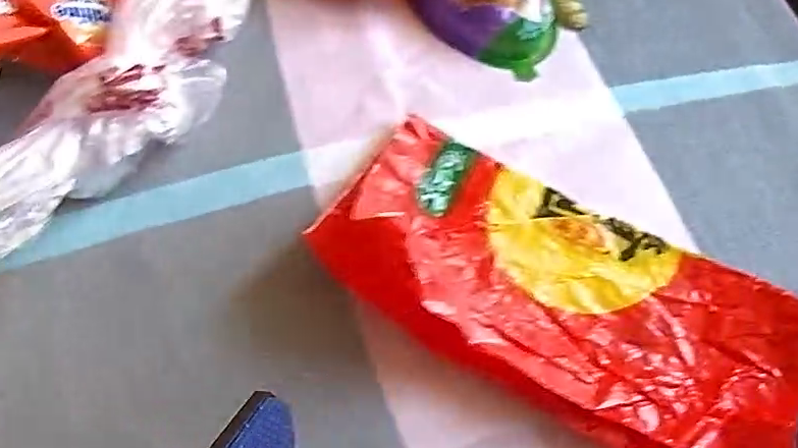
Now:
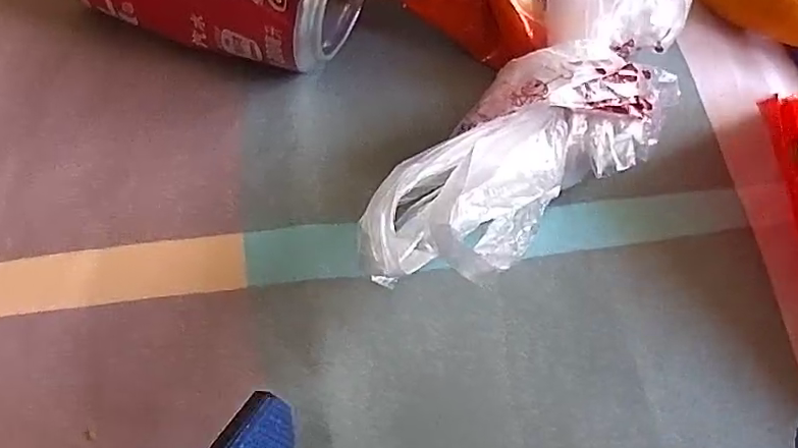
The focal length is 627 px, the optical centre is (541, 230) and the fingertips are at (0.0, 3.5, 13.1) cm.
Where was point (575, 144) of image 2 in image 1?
[91, 145]
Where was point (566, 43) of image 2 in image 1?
[90, 62]
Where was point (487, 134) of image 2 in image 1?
out of view
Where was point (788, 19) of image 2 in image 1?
out of view
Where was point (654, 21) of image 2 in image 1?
[203, 16]
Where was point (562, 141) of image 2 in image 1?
[78, 144]
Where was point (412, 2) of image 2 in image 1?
[13, 58]
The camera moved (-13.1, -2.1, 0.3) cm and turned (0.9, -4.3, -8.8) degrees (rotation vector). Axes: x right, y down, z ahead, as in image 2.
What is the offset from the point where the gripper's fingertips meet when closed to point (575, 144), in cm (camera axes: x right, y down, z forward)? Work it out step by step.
Same point in image 1: (91, 145)
Lens distortion: too large to triangulate
Depth ≈ 16.1 cm
Right of the camera = (x - centre x) · depth / focal length = (575 - 541) · 16.1 / 627 = 0.9 cm
Down from the camera = (y - centre y) · depth / focal length = (144 - 230) · 16.1 / 627 = -2.2 cm
Offset = (right, down, depth) - fingertips = (0.9, -2.2, 16.1) - (0.0, 3.5, 13.1) = (0.9, -5.7, 3.0) cm
Between the fingers? no
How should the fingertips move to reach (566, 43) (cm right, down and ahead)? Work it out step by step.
Same point in image 1: (90, 62)
Lens distortion: too large to triangulate
Depth ≈ 16.8 cm
Right of the camera ≈ 0.7 cm
Down from the camera ≈ -5.2 cm
Offset = (right, down, depth) - fingertips = (0.7, -5.2, 16.8) - (0.0, 3.5, 13.1) = (0.7, -8.7, 3.7) cm
Between the fingers? no
